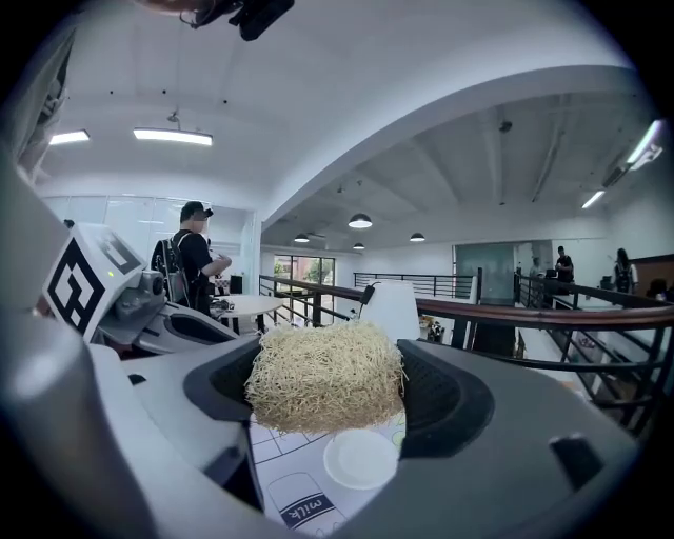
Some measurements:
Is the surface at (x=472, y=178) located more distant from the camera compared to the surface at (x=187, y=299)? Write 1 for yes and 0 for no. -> 1
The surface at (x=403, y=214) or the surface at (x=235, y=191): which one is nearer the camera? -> The surface at (x=235, y=191).
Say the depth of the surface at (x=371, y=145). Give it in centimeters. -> 107.3 centimetres.
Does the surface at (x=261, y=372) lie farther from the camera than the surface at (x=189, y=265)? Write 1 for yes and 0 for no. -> 0
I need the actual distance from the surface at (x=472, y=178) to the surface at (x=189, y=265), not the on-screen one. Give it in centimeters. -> 519.1 centimetres.
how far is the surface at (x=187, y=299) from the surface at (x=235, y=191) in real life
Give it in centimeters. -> 259.2 centimetres.
